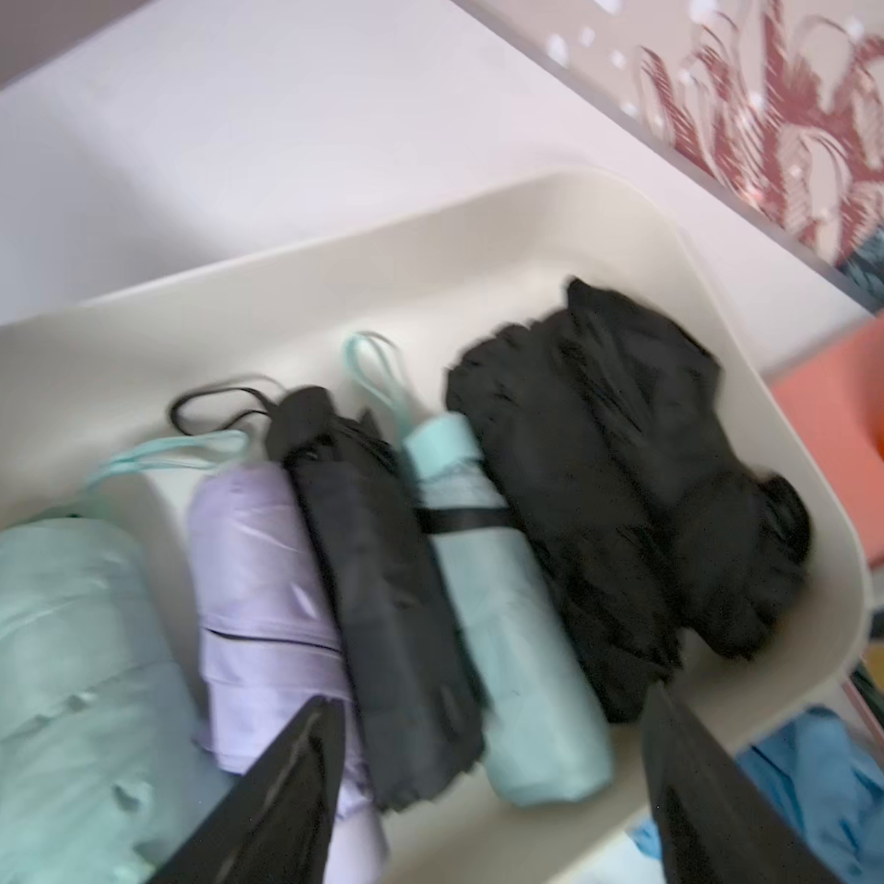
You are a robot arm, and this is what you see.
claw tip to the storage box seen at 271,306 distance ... 21.3 centimetres
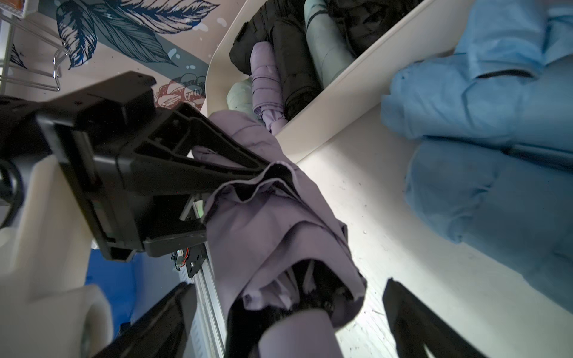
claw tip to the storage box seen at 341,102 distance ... 15.8 centimetres
